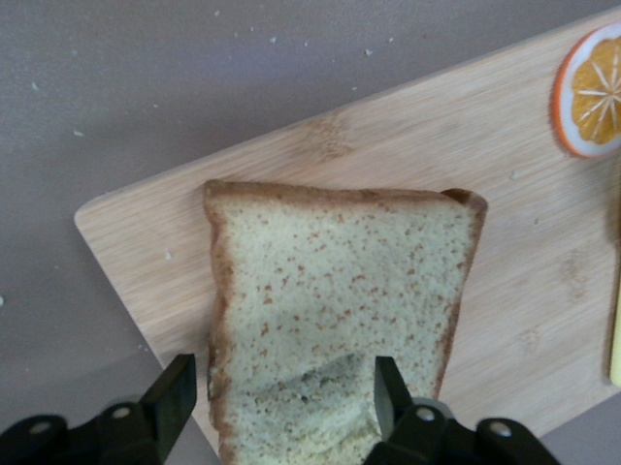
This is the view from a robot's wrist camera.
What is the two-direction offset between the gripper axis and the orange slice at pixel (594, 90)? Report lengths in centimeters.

To line the gripper up with the orange slice at pixel (594, 90) in its own frame, it should move 14.0 cm to the right and 12.4 cm up.

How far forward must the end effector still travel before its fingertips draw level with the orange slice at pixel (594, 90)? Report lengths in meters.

Moving straight along its axis, the tool tip reaches the level of the orange slice at pixel (594, 90) after 0.020 m.

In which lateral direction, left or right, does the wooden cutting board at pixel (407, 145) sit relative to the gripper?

To grasp the wooden cutting board at pixel (407, 145), the jaws have to slide right.

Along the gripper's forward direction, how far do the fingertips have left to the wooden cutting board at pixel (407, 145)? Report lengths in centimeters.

Counting only the direction the gripper points, the wooden cutting board at pixel (407, 145) is ahead of the jaw tips by 0.6 cm.

